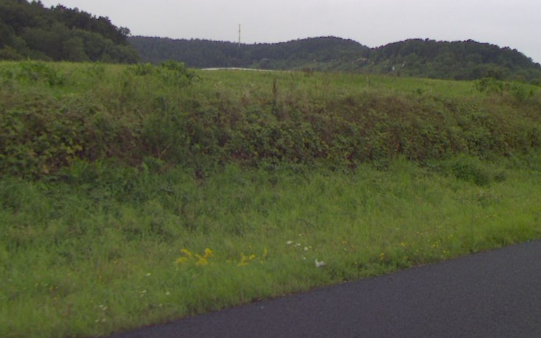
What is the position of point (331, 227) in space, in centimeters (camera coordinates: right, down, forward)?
(88, 83, 980)

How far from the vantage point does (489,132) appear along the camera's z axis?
62.5 feet

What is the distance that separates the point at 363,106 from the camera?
54.6ft

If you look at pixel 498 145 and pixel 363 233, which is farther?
pixel 498 145

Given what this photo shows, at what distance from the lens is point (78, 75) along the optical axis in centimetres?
1465

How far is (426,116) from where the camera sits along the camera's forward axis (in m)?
17.6

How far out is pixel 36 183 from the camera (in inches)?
342

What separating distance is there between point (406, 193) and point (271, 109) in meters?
3.27

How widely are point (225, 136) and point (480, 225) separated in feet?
15.6

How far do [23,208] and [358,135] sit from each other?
858cm

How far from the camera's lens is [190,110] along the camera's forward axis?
40.3 feet

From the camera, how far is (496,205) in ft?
41.4

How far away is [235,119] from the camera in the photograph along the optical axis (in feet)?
41.6

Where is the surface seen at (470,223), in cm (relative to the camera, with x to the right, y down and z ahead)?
(302, 79, 1029)

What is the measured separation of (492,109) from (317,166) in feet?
31.3

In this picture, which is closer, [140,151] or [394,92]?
[140,151]

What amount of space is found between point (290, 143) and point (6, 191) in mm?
6131

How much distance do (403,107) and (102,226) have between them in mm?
10618

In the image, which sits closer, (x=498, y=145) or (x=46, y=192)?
(x=46, y=192)

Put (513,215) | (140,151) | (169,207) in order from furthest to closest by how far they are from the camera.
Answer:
(513,215), (140,151), (169,207)

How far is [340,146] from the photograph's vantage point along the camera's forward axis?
14.3 meters

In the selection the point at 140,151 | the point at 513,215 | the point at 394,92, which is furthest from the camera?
the point at 394,92

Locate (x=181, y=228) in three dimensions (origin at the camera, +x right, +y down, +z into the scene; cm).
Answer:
(-125, 80, 910)
